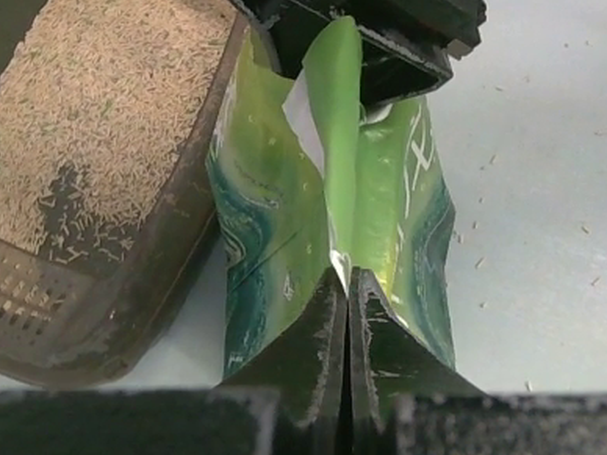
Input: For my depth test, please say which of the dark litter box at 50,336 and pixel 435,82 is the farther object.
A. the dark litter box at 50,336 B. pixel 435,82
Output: A
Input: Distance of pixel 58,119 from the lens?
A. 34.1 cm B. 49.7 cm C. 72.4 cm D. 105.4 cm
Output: B
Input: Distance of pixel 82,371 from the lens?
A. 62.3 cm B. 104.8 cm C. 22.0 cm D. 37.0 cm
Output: D
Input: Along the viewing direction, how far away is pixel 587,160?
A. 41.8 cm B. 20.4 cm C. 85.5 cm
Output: A
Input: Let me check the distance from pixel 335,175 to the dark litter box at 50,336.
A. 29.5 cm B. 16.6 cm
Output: A
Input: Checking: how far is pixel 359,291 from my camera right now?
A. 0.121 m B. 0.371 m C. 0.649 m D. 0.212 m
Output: A
